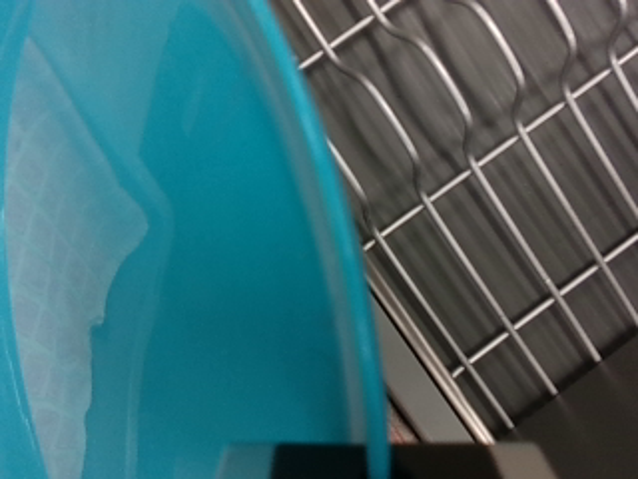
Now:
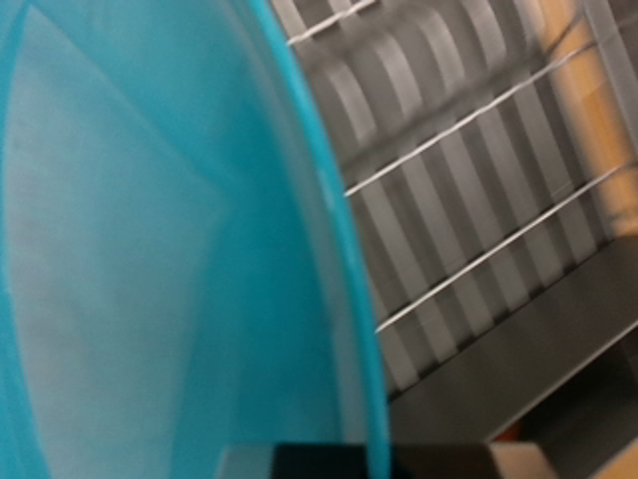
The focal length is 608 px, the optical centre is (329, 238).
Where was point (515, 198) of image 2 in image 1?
out of view
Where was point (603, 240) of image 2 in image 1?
out of view
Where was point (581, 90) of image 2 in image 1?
out of view
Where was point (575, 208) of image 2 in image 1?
out of view
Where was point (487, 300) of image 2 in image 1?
out of view
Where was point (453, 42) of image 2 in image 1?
out of view
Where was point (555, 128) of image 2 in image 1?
out of view
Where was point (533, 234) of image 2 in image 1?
out of view
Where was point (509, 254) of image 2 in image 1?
out of view
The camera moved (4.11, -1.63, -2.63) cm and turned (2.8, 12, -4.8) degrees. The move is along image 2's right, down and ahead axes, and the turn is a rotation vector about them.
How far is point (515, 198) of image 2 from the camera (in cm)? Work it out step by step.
Same point in image 1: out of view, so can't triangulate
Estimated depth: about 42.0 cm
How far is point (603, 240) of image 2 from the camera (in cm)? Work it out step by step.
Same point in image 1: out of view, so can't triangulate
Estimated depth: about 43.8 cm
